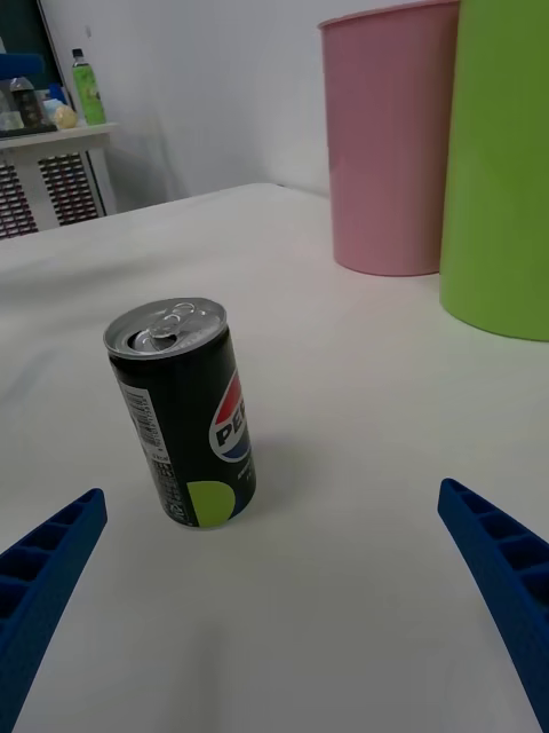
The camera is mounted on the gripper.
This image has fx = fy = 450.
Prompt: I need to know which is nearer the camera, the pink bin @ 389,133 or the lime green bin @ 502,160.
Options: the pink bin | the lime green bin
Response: the lime green bin

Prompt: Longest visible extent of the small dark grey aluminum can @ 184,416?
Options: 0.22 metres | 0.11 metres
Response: 0.11 metres

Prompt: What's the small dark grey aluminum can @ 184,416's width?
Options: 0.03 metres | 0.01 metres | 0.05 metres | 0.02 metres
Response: 0.05 metres

